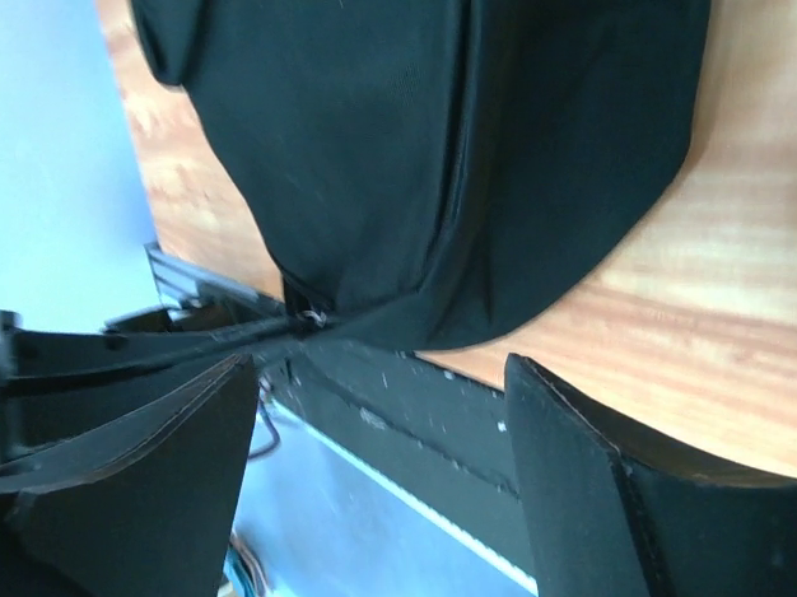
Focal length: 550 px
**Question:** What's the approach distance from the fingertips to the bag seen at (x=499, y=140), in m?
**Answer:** Approximately 0.102 m.

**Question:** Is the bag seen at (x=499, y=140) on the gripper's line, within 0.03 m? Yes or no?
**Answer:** No

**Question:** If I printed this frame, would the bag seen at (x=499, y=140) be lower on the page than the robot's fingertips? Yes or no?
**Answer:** No.

